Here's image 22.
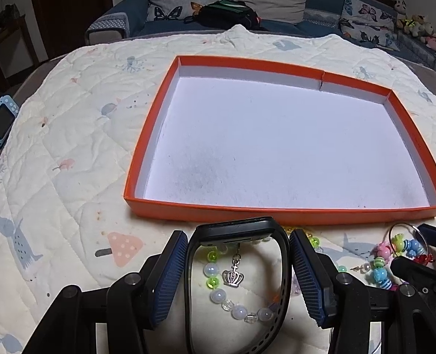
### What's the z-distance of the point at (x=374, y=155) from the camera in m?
0.203 meters

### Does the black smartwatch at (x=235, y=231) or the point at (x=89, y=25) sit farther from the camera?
The point at (x=89, y=25)

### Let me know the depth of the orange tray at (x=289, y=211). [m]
0.138 meters

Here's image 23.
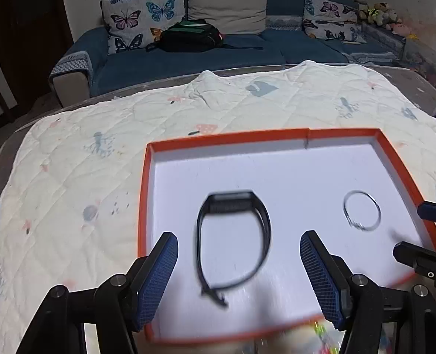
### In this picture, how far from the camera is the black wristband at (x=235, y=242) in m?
0.198 meters

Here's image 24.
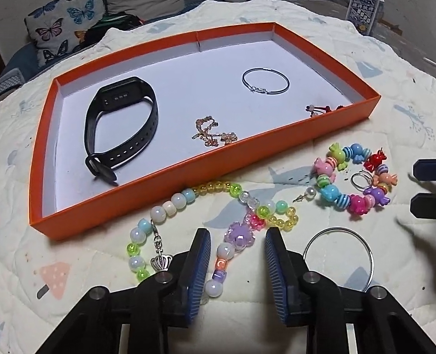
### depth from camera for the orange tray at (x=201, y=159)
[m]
0.128 meters

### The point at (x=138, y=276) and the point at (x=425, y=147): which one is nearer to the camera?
The point at (x=138, y=276)

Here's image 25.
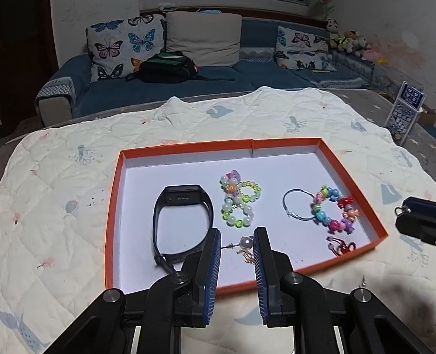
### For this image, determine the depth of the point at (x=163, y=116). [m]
0.399 meters

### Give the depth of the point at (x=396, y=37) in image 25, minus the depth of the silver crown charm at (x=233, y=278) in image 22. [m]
1.126 meters

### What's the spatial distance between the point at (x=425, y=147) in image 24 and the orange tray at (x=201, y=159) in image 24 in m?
0.226 meters

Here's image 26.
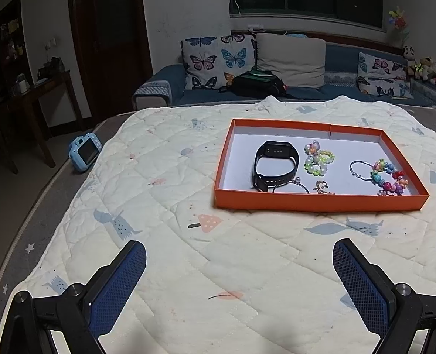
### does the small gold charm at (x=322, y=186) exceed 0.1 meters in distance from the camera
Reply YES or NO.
YES

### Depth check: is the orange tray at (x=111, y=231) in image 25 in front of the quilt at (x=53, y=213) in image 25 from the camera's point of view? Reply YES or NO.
YES

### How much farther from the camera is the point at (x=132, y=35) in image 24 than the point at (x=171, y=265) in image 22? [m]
0.221 meters

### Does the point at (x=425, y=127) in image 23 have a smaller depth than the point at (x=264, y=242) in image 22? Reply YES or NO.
NO

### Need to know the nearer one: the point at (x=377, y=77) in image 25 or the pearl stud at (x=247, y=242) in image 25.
The pearl stud at (x=247, y=242) in image 25

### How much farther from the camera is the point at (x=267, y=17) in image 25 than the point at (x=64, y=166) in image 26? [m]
1.472 meters

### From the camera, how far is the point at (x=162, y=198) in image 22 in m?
0.174 meters

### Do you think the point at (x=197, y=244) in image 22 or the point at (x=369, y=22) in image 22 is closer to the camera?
The point at (x=197, y=244) in image 22

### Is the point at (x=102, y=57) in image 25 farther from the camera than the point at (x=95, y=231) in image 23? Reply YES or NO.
YES

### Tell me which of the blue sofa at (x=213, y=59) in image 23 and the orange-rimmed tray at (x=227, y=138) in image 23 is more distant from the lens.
The blue sofa

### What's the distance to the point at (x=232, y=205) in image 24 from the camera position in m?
0.143 meters

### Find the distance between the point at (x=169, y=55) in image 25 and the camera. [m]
1.459 meters

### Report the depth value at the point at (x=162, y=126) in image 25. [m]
0.384 meters

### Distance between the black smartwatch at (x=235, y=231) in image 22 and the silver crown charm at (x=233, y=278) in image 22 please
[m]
0.048 meters

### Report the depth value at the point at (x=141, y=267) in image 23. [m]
0.088 meters

